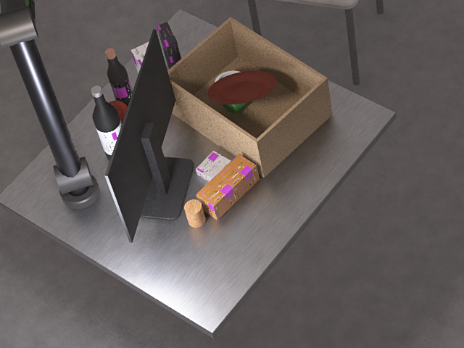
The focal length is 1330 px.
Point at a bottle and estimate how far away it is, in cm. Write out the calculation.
Location: (105, 121)
Endpoints: (95, 125), (119, 117)
Size in pixels = sqrt((119 - 95)^2 + (125 - 117)^2) = 25 px
Real size: about 7.4 cm
Distance = focal length * real size / size in pixels = 1330 * 7.4 / 25 = 393.7 cm
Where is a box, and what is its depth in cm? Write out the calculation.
Location: (228, 186)
Endpoints: (203, 210), (252, 162)
Size in pixels = sqrt((252 - 203)^2 + (210 - 162)^2) = 69 px
Real size: about 19.7 cm
Distance = focal length * real size / size in pixels = 1330 * 19.7 / 69 = 379.7 cm
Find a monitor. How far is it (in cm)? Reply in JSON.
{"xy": [141, 153], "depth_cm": 371.0}
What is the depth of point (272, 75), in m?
3.96
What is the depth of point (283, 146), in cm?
388.5
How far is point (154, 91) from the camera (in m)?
3.78
